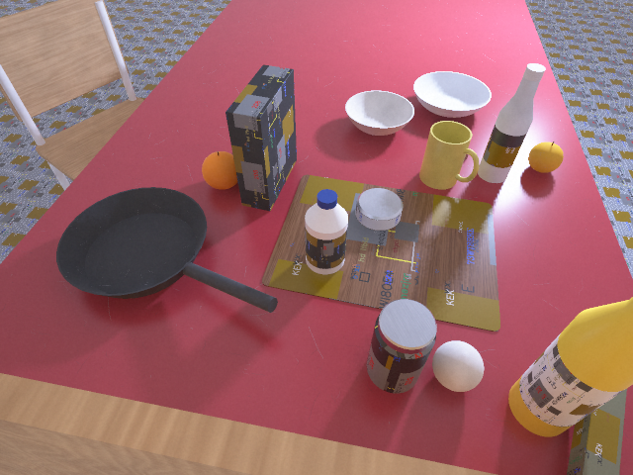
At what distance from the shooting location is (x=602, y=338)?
392mm

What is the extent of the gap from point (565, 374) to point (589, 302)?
0.947ft

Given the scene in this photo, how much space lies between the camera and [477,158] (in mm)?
766

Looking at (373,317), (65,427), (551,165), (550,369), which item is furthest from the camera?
(551,165)

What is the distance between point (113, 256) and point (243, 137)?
12.05 inches

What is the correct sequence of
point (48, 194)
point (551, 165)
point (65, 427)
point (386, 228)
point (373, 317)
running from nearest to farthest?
point (65, 427)
point (373, 317)
point (386, 228)
point (551, 165)
point (48, 194)

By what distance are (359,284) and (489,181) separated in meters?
0.385

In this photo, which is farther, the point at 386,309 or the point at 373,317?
the point at 373,317

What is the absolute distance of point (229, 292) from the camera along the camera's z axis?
0.606 metres

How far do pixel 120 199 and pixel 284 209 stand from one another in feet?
0.990

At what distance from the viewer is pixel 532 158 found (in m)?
0.855

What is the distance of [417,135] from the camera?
963mm

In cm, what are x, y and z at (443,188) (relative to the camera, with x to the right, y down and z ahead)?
(25.7, -9.9, 83.7)

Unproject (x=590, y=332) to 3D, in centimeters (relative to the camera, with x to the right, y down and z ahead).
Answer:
(26.7, 9.3, 40.2)

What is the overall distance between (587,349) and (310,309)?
0.369 metres

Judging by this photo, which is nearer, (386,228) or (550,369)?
(550,369)

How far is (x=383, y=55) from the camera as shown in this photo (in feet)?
4.028

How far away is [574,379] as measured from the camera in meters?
0.430

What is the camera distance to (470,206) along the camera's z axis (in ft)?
2.637

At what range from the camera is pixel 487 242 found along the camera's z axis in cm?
74.2

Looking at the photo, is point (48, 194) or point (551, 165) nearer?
point (551, 165)

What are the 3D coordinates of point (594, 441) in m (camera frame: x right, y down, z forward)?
(0.326, 0.239, 0.484)

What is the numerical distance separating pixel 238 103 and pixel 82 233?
1.165 feet
